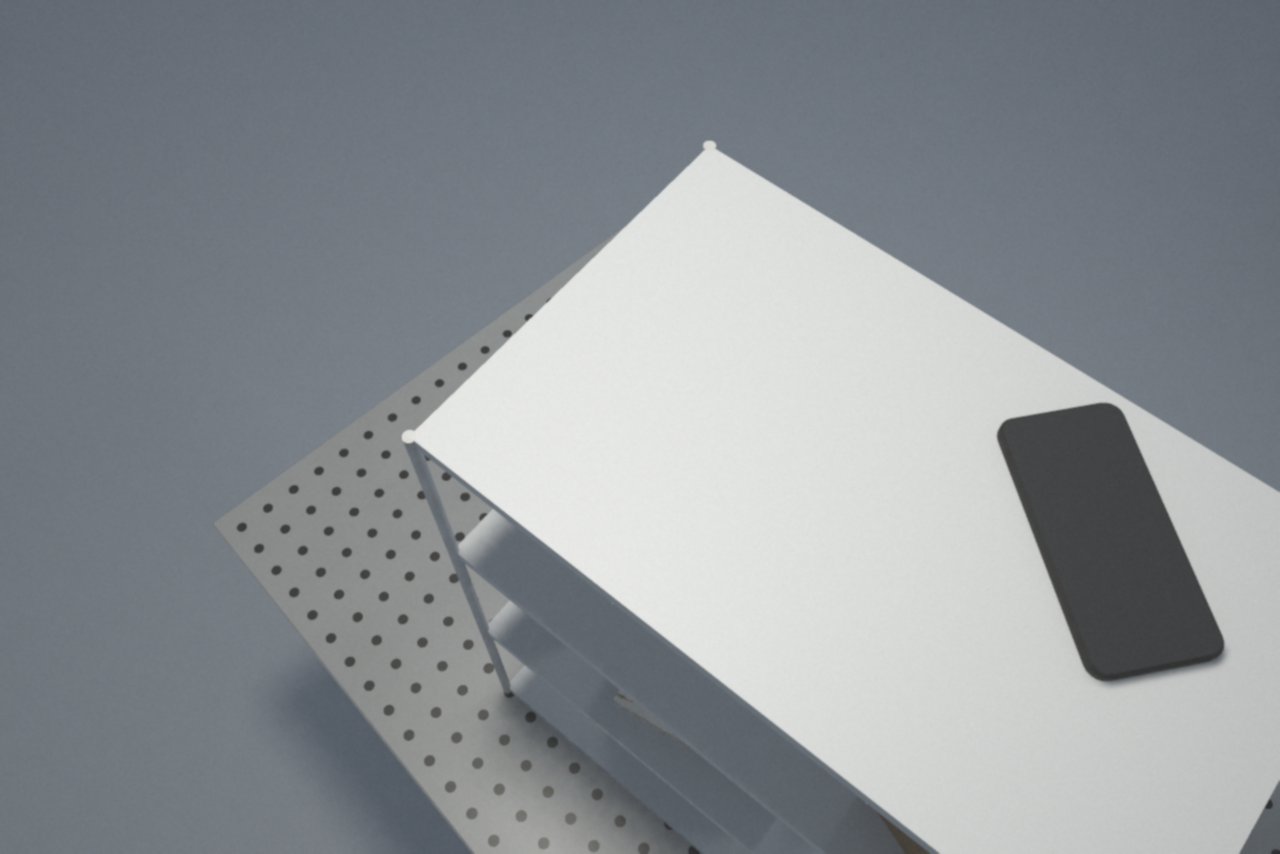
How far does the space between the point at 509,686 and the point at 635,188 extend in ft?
5.349

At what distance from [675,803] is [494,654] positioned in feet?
0.709

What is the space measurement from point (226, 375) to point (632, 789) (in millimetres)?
1561

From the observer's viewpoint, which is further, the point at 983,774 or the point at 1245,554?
the point at 1245,554

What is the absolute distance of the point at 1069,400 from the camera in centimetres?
66.1

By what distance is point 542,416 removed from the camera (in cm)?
65.9

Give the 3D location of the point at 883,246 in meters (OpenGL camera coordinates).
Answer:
(0.512, 0.380, -2.446)

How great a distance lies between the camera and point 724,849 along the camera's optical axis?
1.022 meters

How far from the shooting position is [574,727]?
1074 mm

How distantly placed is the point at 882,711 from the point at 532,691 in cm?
56.9

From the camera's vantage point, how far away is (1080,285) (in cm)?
239.5

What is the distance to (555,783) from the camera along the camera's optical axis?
1061 mm

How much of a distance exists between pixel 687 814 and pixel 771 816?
179 millimetres

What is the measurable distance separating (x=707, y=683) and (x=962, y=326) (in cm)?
27.8

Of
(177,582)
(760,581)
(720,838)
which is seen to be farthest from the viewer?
(177,582)

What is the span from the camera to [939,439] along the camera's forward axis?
650 millimetres

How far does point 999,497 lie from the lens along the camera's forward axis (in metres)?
0.633

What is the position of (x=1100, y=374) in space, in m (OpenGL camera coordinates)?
(0.908, 0.103, -2.293)

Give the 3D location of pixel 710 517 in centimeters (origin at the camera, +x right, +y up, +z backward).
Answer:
(3.8, -4.9, -62.8)

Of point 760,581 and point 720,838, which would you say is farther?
point 720,838

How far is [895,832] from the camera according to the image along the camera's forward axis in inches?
27.55

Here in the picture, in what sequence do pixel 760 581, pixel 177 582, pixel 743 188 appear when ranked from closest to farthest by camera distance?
pixel 760 581 < pixel 743 188 < pixel 177 582

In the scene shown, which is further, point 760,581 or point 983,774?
point 760,581
